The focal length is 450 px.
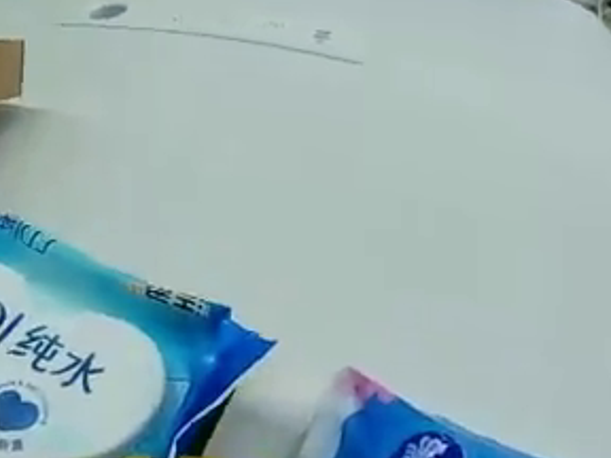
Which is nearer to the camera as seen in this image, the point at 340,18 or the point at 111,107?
the point at 111,107

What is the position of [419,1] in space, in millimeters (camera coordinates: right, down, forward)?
(153, -263, 472)

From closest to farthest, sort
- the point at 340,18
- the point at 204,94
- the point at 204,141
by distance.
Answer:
the point at 204,141
the point at 204,94
the point at 340,18

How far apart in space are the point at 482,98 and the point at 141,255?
0.944 feet

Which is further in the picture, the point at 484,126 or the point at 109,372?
the point at 484,126

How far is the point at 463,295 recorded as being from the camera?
0.206m

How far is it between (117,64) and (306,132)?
0.163 meters

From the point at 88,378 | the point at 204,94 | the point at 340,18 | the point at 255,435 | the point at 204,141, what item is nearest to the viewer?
the point at 88,378

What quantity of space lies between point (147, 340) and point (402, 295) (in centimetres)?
11.7

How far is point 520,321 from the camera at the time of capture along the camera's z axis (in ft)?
0.660

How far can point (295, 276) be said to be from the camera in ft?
0.653

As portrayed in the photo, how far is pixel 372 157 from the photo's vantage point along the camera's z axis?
26.1cm

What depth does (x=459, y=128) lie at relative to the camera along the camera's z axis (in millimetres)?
298

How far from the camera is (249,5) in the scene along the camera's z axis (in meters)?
0.404

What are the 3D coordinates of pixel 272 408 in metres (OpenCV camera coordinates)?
(-0.010, 0.067, 0.159)

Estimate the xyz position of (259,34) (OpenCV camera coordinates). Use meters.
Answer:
(-0.029, -0.164, 0.356)

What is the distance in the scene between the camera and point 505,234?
0.778ft

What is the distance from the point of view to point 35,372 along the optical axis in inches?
4.58

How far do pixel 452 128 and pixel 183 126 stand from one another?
7.14 inches

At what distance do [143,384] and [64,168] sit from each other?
0.530ft

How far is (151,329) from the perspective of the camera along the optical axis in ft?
0.444

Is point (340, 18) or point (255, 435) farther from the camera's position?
point (340, 18)

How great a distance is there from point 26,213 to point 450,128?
0.894 feet
